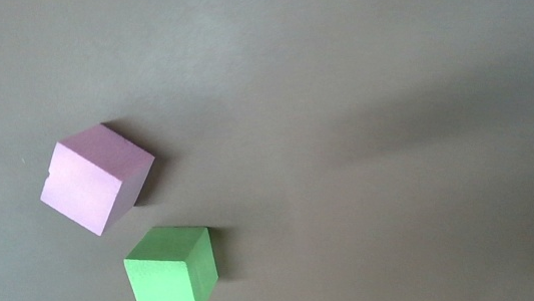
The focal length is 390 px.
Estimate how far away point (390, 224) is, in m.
0.34
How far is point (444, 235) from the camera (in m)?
0.33
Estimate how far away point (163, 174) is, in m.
0.36
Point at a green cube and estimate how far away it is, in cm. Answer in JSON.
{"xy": [170, 266], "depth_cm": 32.7}
